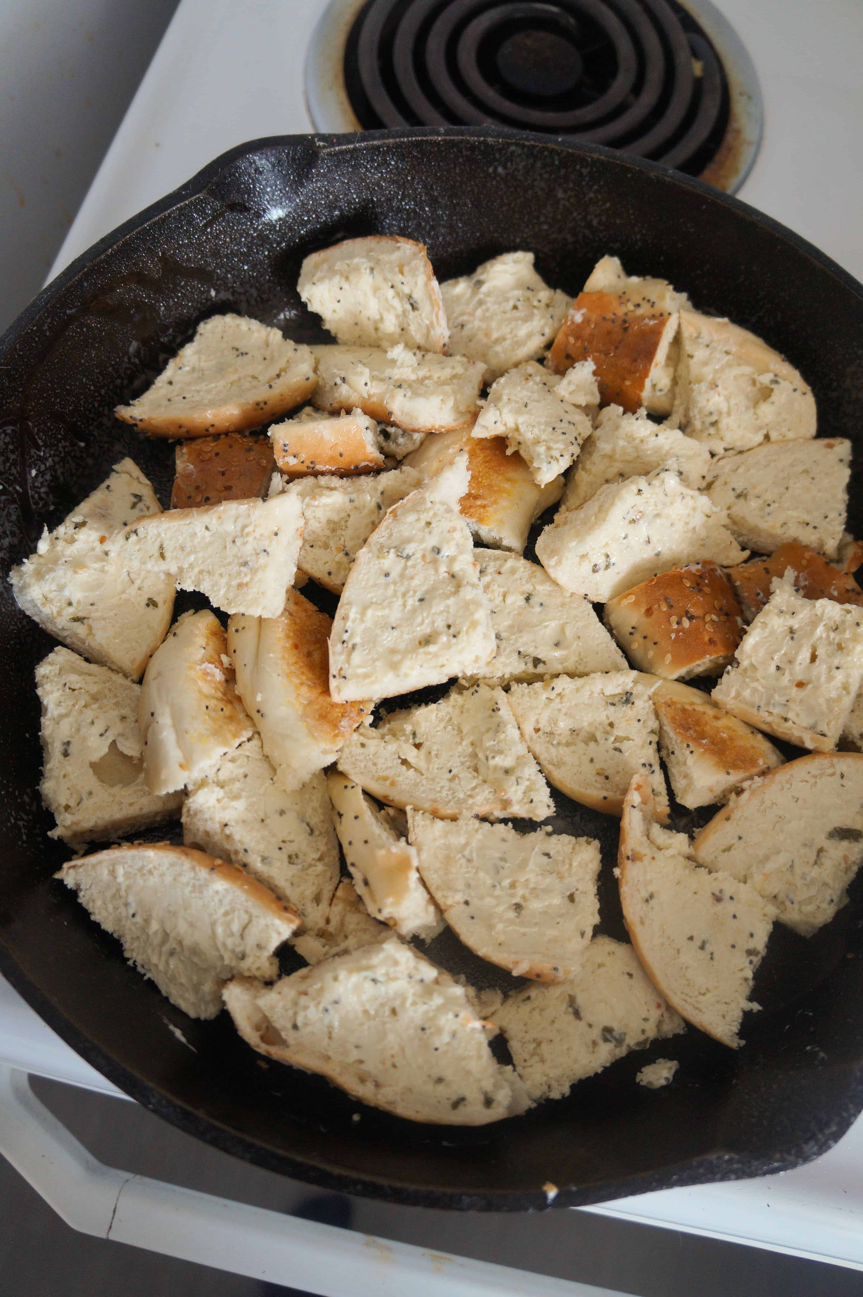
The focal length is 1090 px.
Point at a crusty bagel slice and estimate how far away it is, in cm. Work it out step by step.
Pixel: (382, 1035)
Edge pixels: (235, 981), (528, 1105)
Size in the image = √((528 − 235)² + (1105 − 981)²) = 318 px
Real size ≈ 9.2 cm
Distance from the camera = focal length × real size ÷ size in the image = 1090 × 9.2 ÷ 318 = 31.5 cm
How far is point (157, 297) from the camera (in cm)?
40.8
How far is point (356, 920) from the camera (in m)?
0.343
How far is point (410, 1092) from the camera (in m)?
0.316
